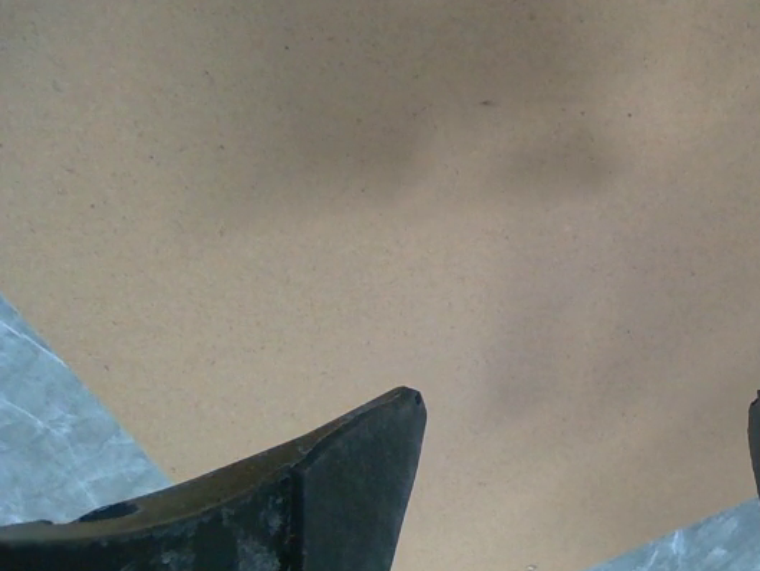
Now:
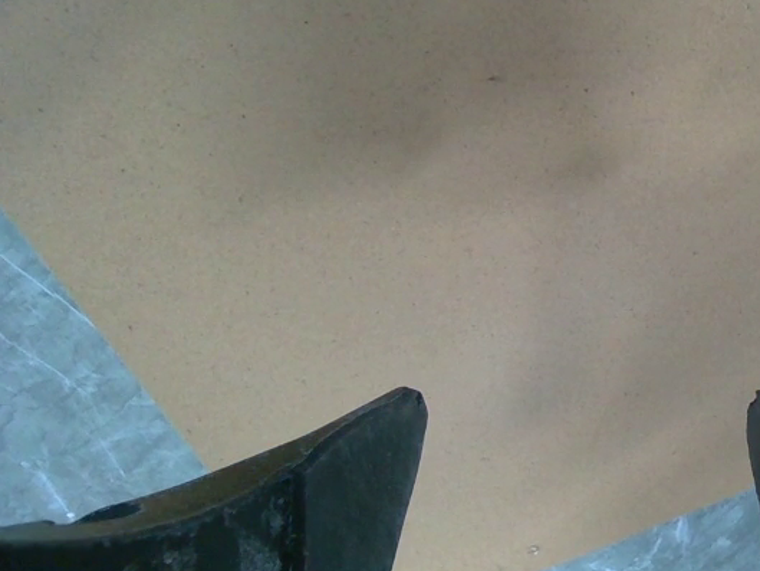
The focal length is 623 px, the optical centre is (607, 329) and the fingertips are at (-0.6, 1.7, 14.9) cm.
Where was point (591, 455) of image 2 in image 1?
[587, 475]
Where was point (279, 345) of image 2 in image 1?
[266, 379]
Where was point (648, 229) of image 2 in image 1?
[646, 251]
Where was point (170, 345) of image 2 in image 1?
[149, 384]
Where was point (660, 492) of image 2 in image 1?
[657, 508]
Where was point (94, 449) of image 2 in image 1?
[71, 490]
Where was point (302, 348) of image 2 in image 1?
[290, 382]
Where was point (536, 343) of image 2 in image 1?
[532, 367]
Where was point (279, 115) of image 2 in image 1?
[260, 145]
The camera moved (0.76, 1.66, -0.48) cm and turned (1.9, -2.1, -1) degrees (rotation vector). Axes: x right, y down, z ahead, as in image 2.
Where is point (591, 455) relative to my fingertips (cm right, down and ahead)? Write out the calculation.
Same point in image 1: (587, 475)
Lens distortion: small
Corrected for the turn = (587, 475) rotated by (-1.9, 2.1, 1) degrees = (607, 497)
Parallax in y = 497 − 455 = 42 px
Pixels from centre = 497 − 329 = 168 px
Depth = (focal length × move down − pixels from centre × move ahead) ÷ parallax = (623 × 1.66 − 168 × (-0.48)) ÷ 42 = (1034.18 − (-80.64)) ÷ 42 = 1114.82 ÷ 42 = 26.5 cm
Right of the camera = (x − centre x) × depth ÷ focal length = (591 − 607) × 26.5 ÷ 623 = -0.7 cm
Down from the camera = (y − centre y) × depth ÷ focal length = (455 − 329) × 26.5 ÷ 623 = 5.4 cm
Offset = (right, down, depth) − fingertips = (-0.7, 5.4, 26.5) − (-0.6, 1.7, 14.9) = (-0.1, 3.7, 11.6) cm
If I closed now, would that point be between the fingertips? no
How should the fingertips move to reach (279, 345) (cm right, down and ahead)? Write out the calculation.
Same point in image 1: (266, 379)
Lens distortion: small
Corrected for the turn = (266, 379) rotated by (-1.9, 2.1, 1) degrees = (293, 393)
Parallax in y = 393 − 345 = 48 px
Pixels from centre = 393 − 329 = 64 px
Depth = (focal length × move down − pixels from centre × move ahead) ÷ parallax = (623 × 1.66 − 64 × (-0.48)) ÷ 48 = (1034.18 − (-30.72)) ÷ 48 = 1064.9 ÷ 48 = 22.2 cm
Right of the camera ≈ -11.9 cm
Down from the camera ≈ 0.6 cm
Offset = (right, down, depth) − fingertips = (-11.9, 0.6, 22.2) − (-0.6, 1.7, 14.9) = (-11.3, -1.1, 7.3) cm
If I closed now, would that point be between the fingertips? no
